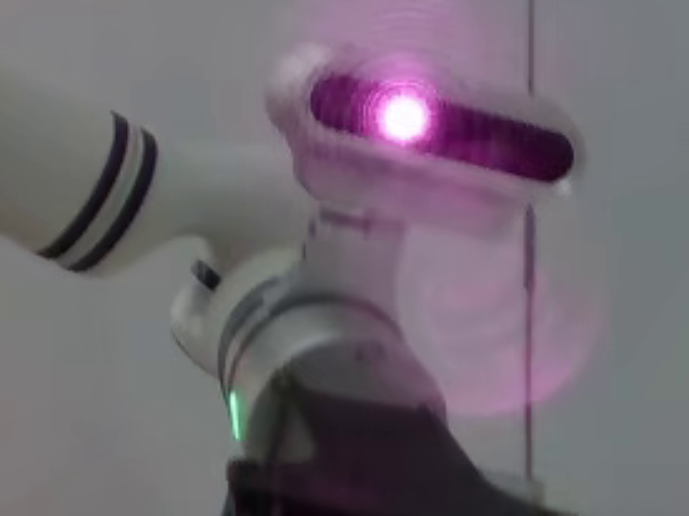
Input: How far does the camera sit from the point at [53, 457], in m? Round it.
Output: 0.87m.
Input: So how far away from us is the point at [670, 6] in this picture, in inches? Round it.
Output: 33in.
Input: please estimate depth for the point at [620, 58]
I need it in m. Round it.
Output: 0.84m.
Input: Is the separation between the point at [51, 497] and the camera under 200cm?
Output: Yes.
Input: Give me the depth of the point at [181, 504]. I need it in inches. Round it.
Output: 35in.
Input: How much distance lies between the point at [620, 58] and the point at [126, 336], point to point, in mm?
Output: 317mm.
